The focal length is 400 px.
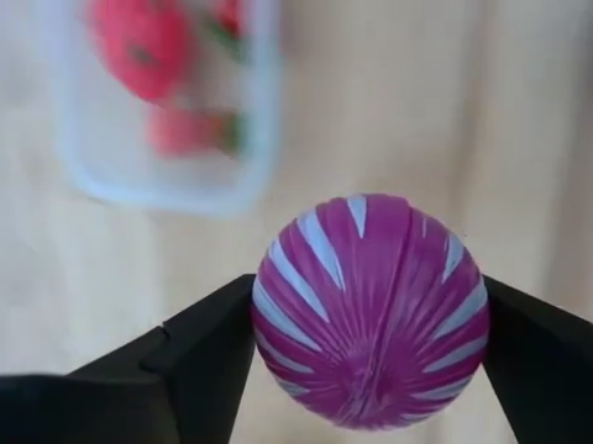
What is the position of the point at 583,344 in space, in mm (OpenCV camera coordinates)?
(48, 21, 62)

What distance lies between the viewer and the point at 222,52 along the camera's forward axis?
23.1 cm

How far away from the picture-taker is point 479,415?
0.214 m

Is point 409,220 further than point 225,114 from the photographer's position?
No

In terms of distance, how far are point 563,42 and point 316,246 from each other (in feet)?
0.530

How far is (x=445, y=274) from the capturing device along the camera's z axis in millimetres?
79

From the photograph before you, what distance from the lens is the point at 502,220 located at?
0.622ft

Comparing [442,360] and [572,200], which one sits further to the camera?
[572,200]

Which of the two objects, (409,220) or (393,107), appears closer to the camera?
(409,220)

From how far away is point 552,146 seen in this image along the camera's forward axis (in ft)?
0.571

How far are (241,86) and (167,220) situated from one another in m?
0.103

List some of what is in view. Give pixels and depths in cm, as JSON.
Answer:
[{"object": "box", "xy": [159, 105], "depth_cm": 23.0}]

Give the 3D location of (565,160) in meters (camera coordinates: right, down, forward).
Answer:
(0.123, -0.028, 0.173)

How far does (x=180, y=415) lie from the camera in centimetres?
6.4

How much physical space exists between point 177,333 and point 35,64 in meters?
0.300

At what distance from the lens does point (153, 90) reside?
0.701 ft

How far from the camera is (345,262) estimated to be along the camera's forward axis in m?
0.080

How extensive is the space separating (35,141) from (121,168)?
8.1cm
